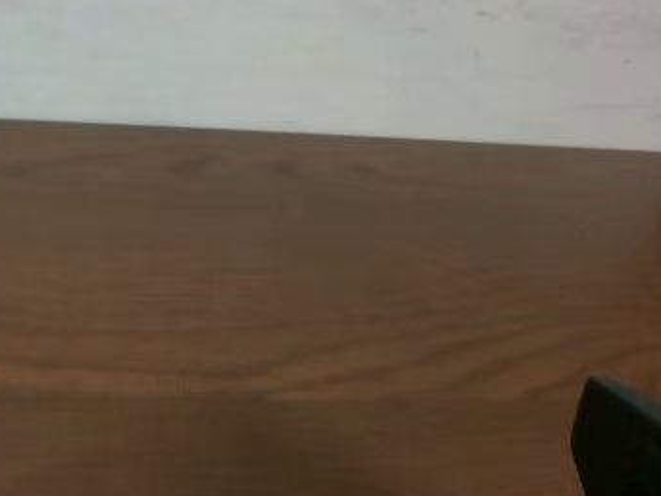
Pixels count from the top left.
Operator: Camera distance of the surface at 241,279?
A) 0.567 m
B) 0.802 m
C) 0.400 m
D) 0.283 m
Robot: C
Operator: Camera distance of the surface at 621,341?
A) 0.411 m
B) 0.183 m
C) 0.275 m
Robot: A
Operator: Camera distance of the surface at 554,60?
A) 0.613 m
B) 0.883 m
Robot: A
Operator: Camera distance of the surface at 617,52?
A) 0.334 m
B) 0.620 m
C) 2.134 m
D) 1.150 m
Robot: B
Operator: Camera distance of the surface at 339,133?
A) 0.616 m
B) 0.893 m
Robot: A
Operator: Camera distance of the surface at 173,460?
A) 0.535 m
B) 0.281 m
Robot: B
Operator: Estimate the camera's range to the surface at 416,493.
A) 0.195 m
B) 0.130 m
C) 0.087 m
D) 0.292 m
Robot: D
Operator: Distance of the surface at 621,341 relative to the surface at 241,279?
A) 0.130 m
B) 0.237 m
Robot: B
